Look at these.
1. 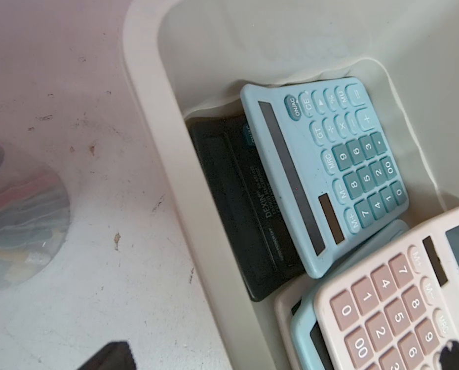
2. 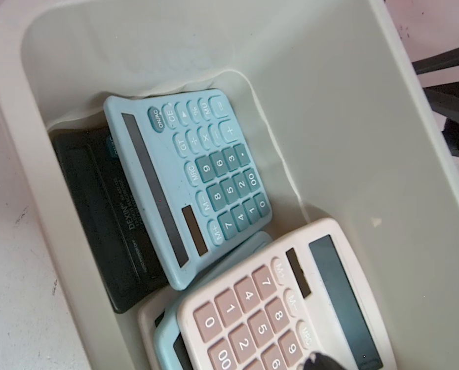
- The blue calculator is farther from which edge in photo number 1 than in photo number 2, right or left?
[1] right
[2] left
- 2
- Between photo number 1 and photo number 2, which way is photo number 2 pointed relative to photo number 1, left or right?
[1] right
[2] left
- 1
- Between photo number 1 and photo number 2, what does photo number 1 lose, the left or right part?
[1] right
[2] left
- 1
